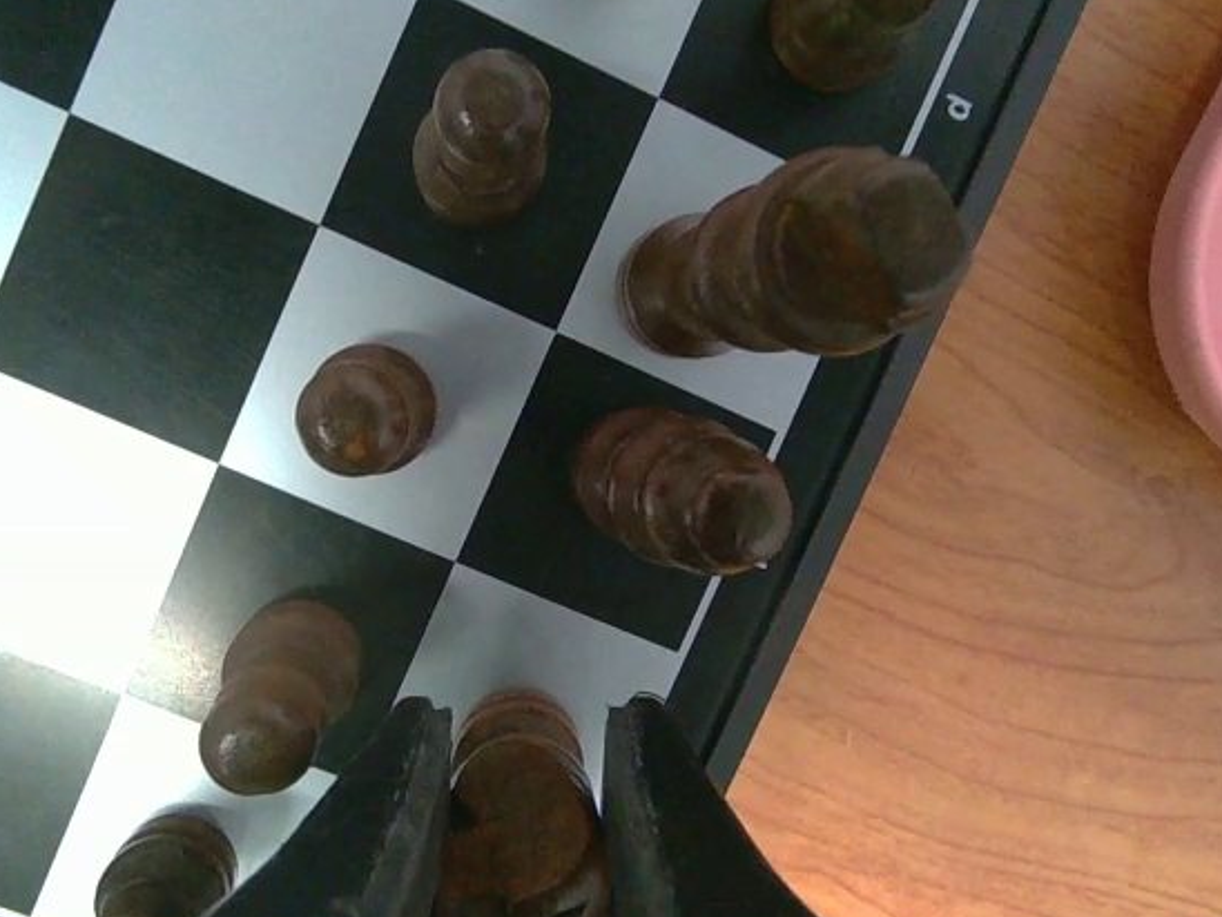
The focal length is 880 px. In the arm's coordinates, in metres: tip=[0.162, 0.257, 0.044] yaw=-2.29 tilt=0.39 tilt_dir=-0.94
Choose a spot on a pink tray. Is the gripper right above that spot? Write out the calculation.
Pink tray: pixel (1194, 255)
Where the gripper would land: (521, 694)
Gap right in the image: about 0.092 m
Gap up in the image: about 0.058 m
Image right, in the arm's axes = (cos(yaw), sin(yaw)) = (cos(-2.29), sin(-2.29)) = (-0.659, -0.752)
Image up, in the arm's axes = (-sin(yaw), cos(yaw)) = (0.752, -0.659)
Move = gap right * image right + gap up * image up = 0.092 * (-0.659, -0.752) + 0.058 * (0.752, -0.659) = (-0.017, -0.107) m
Goal = tip + move = (0.162, 0.257) + (-0.017, -0.107) = (0.145, 0.150) m
Length of the move = sqrt((-0.017)^2 + (-0.107)^2) = 0.108 m
Lined up (within 0.02 m)? 0.108 >= 0.02, so no
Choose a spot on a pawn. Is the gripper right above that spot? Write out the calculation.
Pawn: pixel (480, 148)
Where the gripper would land: (521, 694)
Gap right in the image: about -0.006 m
Gap up in the image: about 0.063 m
Image right, in the arm's axes = (cos(yaw), sin(yaw)) = (cos(-2.29), sin(-2.29)) = (-0.659, -0.752)
Image up, in the arm's axes = (-sin(yaw), cos(yaw)) = (0.752, -0.659)
Move = gap right * image right + gap up * image up = -0.006 * (-0.659, -0.752) + 0.063 * (0.752, -0.659) = (0.051, -0.037) m
Goal = tip + move = (0.162, 0.257) + (0.051, -0.037) = (0.213, 0.220) m
Length of the move = sqrt(0.051^2 + (-0.037)^2) = 0.063 m
Lined up (within 0.02 m)? 0.063 >= 0.02, so no
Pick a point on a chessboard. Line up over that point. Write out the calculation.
Chessboard: pixel (112, 192)
Where the gripper would land: (521, 694)
Gap right in the image: about -0.049 m
Gap up in the image: about 0.063 m
Image right, in the arm's axes = (cos(yaw), sin(yaw)) = (cos(-2.29), sin(-2.29)) = (-0.659, -0.752)
Image up, in the arm's axes = (-sin(yaw), cos(yaw)) = (0.752, -0.659)
Move = gap right * image right + gap up * image up = -0.049 * (-0.659, -0.752) + 0.063 * (0.752, -0.659) = (0.080, -0.005) m
Goal = tip + move = (0.162, 0.257) + (0.080, -0.005) = (0.242, 0.252) m
Length of the move = sqrt(0.080^2 + (-0.005)^2) = 0.080 m
Already lined up (within 0.02 m)? 0.080 >= 0.02, so no
